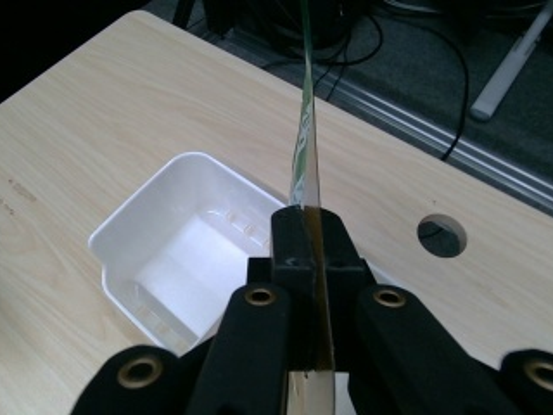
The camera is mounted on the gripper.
### Please estimate how far the point at (x=114, y=154) lies from the point at (x=171, y=73).
(a) 145 millimeters
(b) 302 millimeters
(c) 34 millimeters
(d) 70 millimeters
a

### Is the point at (x=341, y=52) further away from the camera than the point at (x=180, y=255)?
(a) Yes
(b) No
a

### What is the true 3D distance from the point at (x=120, y=260) to the point at (x=460, y=134)?
(a) 586 millimeters
(b) 266 millimeters
(c) 2830 millimeters
(d) 1287 millimeters
d

### What is the depth value of the point at (x=120, y=260)?
(a) 335 millimeters
(b) 505 millimeters
a

### The point at (x=280, y=166) further away than the point at (x=171, y=73)?
(a) No
(b) Yes
a

### Is the point at (x=114, y=154) at less than 290 millimeters from the camera?
(a) Yes
(b) No
b

